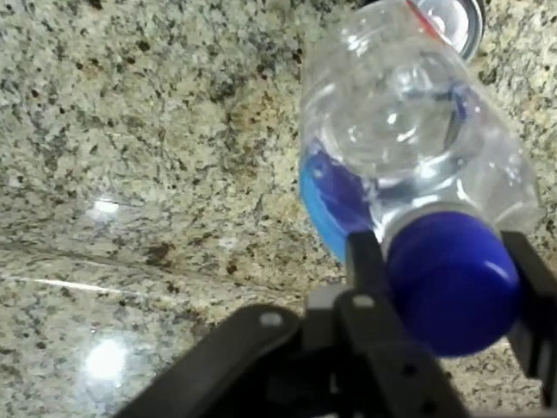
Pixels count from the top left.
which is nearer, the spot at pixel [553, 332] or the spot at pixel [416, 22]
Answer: The spot at pixel [553, 332]
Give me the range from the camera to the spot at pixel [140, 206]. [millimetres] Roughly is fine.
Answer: 518 mm
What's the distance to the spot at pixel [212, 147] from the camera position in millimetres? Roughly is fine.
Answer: 488 mm
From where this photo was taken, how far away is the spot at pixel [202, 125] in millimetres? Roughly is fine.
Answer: 478 mm
